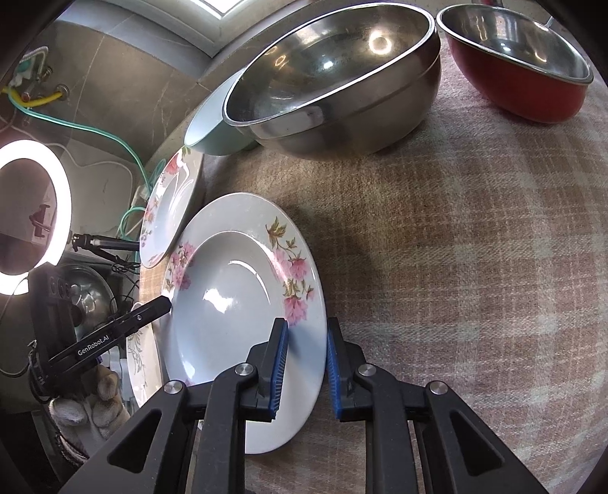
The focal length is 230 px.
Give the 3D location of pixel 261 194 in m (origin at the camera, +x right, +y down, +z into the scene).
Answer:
(-0.037, -0.060, 0.193)

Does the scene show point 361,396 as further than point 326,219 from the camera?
No

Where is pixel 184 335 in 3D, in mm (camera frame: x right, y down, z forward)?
(-120, 71, 203)

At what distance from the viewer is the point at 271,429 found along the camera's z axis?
11.8 cm

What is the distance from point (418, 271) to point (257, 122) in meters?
0.108

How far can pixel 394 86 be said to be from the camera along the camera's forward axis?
0.224 feet

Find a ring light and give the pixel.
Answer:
(23, 212)

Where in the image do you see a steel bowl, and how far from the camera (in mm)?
(334, 76), 133 mm

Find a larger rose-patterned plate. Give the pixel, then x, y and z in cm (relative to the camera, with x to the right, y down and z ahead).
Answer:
[167,212], at (-20.7, -7.7, 30.4)

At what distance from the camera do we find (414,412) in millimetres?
62

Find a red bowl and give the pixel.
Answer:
(524, 72)

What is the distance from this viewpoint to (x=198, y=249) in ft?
0.642

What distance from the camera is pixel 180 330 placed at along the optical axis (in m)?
0.205

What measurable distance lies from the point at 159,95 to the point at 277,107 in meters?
0.391

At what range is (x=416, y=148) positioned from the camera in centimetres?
12.2

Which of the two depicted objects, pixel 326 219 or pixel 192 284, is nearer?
pixel 326 219

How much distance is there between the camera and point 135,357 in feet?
0.975

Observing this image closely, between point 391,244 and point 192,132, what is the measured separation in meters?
0.236

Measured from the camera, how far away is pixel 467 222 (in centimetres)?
10.1

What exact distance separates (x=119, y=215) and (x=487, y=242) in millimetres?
709

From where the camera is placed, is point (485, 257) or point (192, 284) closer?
point (485, 257)
